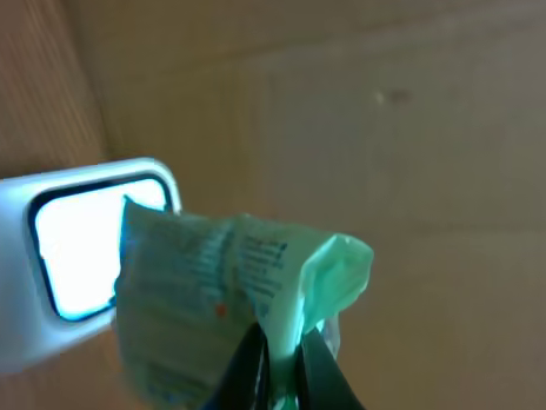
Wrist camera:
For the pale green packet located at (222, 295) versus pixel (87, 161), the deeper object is pixel (87, 161).
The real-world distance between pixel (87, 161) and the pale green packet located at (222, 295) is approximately 24.5 cm.
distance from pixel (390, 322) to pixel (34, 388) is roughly 25.7 cm
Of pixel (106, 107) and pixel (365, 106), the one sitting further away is pixel (106, 107).
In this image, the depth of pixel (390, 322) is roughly 31.0 cm.
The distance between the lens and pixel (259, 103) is 28.9 cm.
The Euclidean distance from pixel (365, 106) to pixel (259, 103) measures 7.9 cm.
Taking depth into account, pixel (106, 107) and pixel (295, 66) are 16.5 cm apart.
